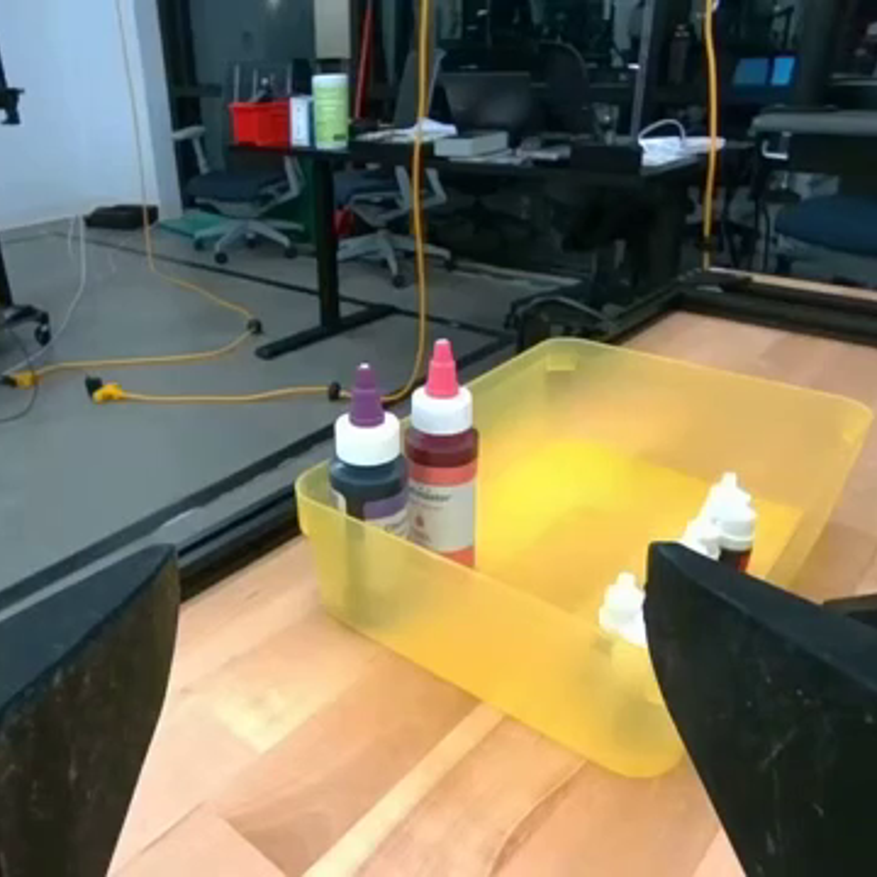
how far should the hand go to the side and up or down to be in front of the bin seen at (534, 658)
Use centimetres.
right: 6.1 cm / down: 12.0 cm

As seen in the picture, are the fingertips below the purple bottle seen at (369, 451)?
yes

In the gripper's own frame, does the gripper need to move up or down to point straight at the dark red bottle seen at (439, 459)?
down

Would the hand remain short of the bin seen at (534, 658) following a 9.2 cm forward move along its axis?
yes

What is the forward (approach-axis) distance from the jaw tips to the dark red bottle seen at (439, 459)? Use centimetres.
23.9 cm

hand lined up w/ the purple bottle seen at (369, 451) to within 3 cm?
no

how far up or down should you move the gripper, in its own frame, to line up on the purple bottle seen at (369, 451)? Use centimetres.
down: 6.1 cm

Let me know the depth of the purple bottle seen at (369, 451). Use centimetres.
33.5 cm

